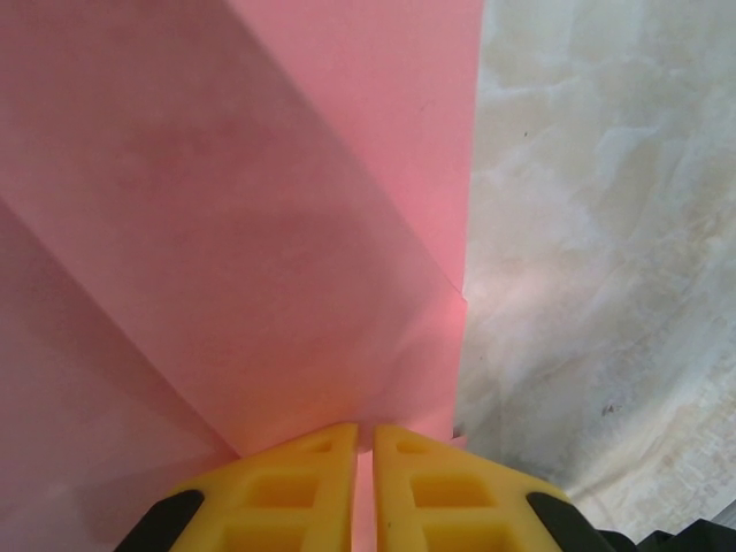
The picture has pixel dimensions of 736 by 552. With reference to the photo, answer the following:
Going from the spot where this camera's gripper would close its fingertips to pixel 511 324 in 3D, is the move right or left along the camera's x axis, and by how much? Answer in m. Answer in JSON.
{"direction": "right", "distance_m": 0.035}

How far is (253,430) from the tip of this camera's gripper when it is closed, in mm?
25

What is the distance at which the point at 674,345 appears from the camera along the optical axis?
0.172 meters

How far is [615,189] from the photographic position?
0.107m

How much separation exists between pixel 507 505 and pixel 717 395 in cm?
24.2

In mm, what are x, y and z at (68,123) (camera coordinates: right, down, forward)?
(-33, -18, 50)

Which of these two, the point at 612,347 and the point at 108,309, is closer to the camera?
the point at 108,309

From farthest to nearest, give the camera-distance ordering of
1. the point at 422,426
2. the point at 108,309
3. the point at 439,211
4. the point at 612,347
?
1. the point at 612,347
2. the point at 422,426
3. the point at 439,211
4. the point at 108,309

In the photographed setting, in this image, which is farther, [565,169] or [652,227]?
[652,227]

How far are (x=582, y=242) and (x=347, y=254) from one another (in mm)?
65

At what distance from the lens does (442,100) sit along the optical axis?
0.073 meters

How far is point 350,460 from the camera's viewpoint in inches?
2.98

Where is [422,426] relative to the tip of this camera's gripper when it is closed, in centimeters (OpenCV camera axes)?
(1.4, 0.0, 1.1)

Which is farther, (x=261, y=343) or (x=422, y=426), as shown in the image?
(x=422, y=426)

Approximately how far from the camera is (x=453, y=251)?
0.088m

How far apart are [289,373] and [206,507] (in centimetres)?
2.5

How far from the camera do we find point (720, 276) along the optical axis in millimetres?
167

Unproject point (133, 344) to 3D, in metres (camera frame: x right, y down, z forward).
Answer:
(-0.033, 0.009, 0.065)

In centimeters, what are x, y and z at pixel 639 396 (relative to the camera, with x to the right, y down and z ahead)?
(10.9, 4.5, 17.5)

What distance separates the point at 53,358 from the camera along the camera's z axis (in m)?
0.061

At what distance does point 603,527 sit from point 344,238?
237 millimetres

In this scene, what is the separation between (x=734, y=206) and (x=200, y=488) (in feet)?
0.578

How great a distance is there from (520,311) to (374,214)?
51 millimetres

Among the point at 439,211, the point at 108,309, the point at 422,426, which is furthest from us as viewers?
the point at 422,426

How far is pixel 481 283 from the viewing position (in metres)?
0.095

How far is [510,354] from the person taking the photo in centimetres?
11.3

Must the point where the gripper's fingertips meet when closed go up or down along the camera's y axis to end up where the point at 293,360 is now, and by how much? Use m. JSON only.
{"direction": "up", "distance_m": 0.020}
